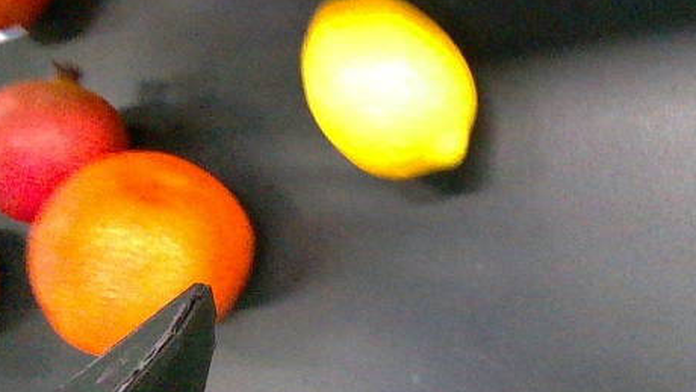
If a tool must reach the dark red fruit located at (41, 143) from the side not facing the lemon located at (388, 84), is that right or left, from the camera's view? left
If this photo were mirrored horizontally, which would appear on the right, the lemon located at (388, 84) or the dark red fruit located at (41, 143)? the dark red fruit
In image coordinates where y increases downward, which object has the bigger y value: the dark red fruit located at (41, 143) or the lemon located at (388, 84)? the dark red fruit
